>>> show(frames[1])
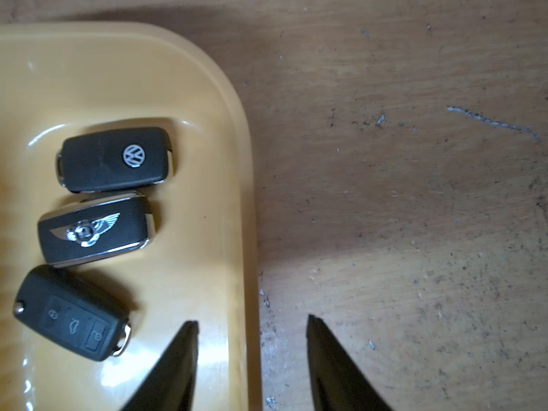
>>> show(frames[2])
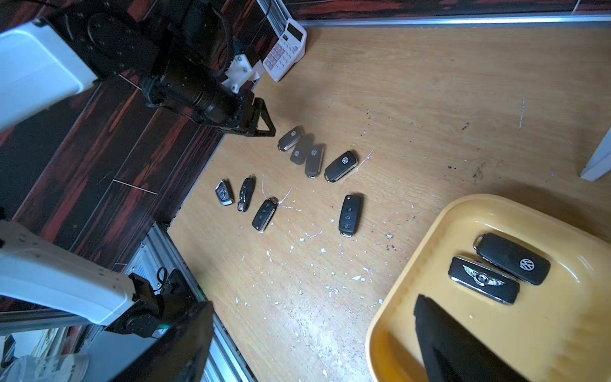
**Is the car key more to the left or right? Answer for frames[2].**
right

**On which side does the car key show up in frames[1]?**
left

